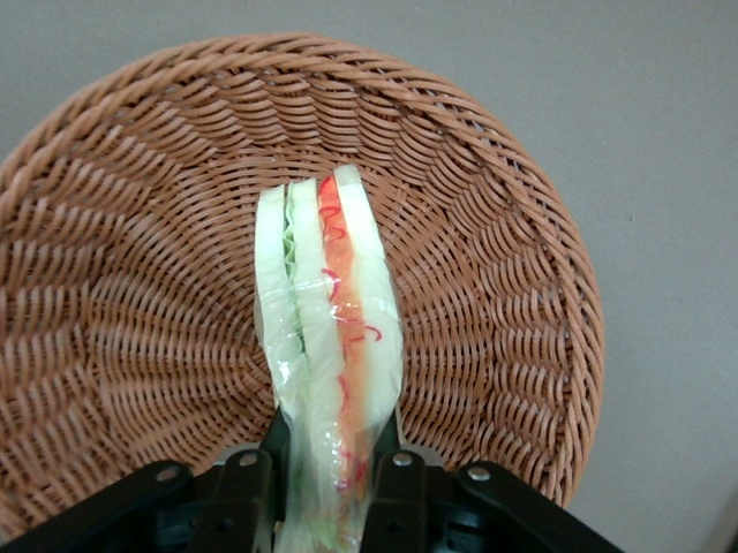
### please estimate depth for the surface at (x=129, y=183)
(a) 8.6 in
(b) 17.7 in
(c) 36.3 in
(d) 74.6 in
(a)

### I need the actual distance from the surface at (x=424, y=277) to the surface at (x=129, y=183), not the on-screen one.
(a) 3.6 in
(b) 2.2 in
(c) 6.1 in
(c)

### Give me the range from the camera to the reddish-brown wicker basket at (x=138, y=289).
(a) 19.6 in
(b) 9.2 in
(b)

